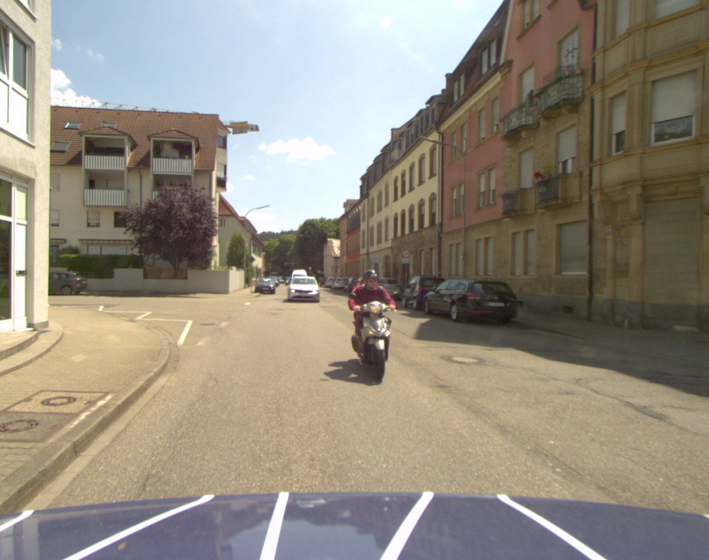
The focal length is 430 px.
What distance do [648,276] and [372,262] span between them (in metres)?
37.4

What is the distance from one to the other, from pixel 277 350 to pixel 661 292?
35.2ft

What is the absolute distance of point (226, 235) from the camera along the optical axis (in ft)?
184

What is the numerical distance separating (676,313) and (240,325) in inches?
471

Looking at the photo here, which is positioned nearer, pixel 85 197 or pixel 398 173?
pixel 85 197

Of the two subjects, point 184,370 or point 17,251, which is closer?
point 184,370

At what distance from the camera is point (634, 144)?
42.9 ft

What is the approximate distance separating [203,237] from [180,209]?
2587 mm

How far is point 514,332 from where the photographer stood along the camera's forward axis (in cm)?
1318

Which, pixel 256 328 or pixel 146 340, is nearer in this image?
pixel 146 340

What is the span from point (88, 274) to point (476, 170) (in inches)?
983

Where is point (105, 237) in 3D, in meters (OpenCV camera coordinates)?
(-19.26, -3.32, 29.98)

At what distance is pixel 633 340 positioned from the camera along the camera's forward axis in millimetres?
11982

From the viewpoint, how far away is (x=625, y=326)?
1382 centimetres

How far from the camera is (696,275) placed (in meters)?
12.7

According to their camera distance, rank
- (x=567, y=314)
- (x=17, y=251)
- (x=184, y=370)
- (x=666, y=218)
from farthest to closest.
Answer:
(x=567, y=314) → (x=666, y=218) → (x=17, y=251) → (x=184, y=370)

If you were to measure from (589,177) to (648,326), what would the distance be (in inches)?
202

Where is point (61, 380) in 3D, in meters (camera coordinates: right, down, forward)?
(-4.15, 1.43, 5.39)

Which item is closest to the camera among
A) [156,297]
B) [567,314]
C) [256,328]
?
[256,328]

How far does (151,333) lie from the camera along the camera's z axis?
35.8ft

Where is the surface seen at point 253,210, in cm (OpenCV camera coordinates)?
(-1099, -734, 4357)

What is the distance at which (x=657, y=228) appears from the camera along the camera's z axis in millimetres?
13191

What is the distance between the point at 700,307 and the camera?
12.7 meters
